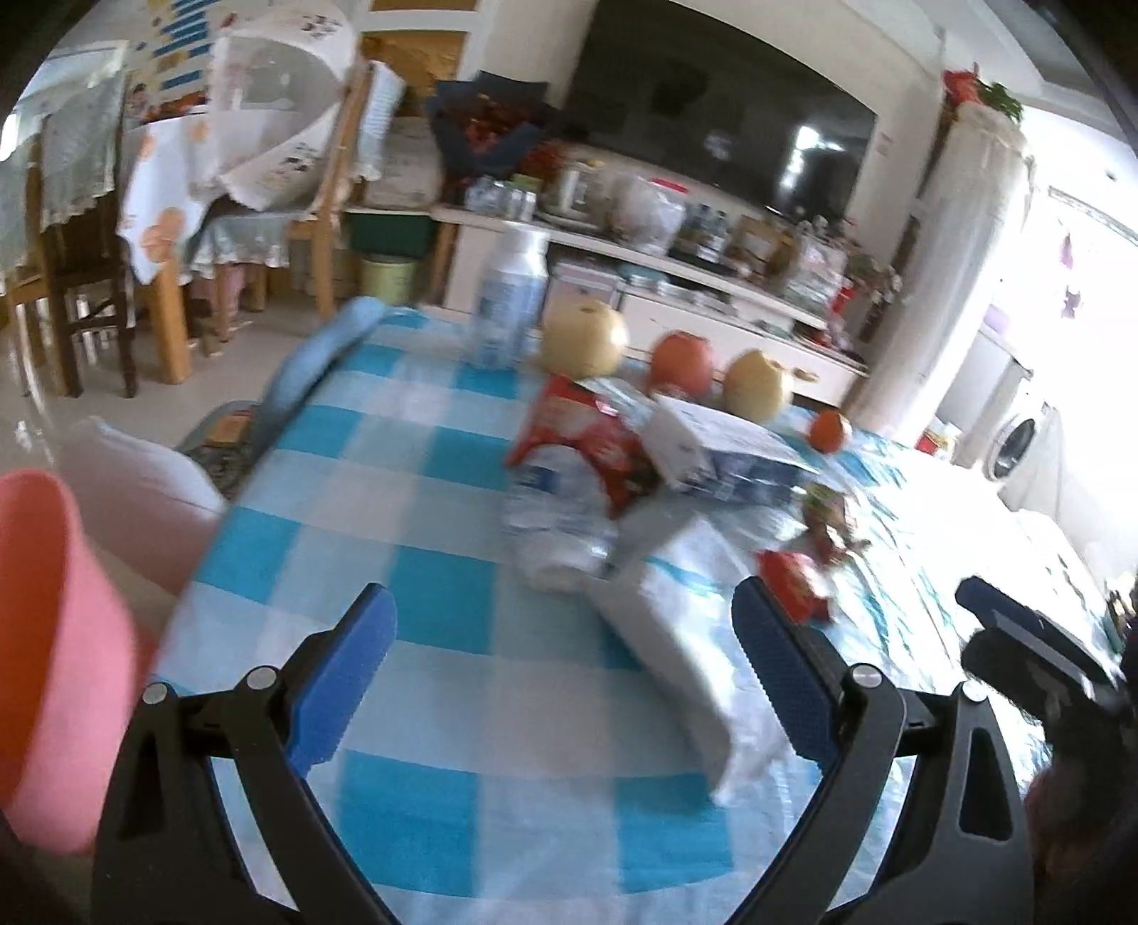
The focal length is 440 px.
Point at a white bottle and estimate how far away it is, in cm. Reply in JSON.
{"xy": [516, 277], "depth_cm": 34.3}
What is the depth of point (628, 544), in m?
0.248
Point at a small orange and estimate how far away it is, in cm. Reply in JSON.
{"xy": [831, 428], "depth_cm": 43.9}
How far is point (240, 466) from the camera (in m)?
0.456
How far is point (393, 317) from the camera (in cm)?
44.9
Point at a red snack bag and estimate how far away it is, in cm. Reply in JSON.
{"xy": [567, 415], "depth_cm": 28.0}
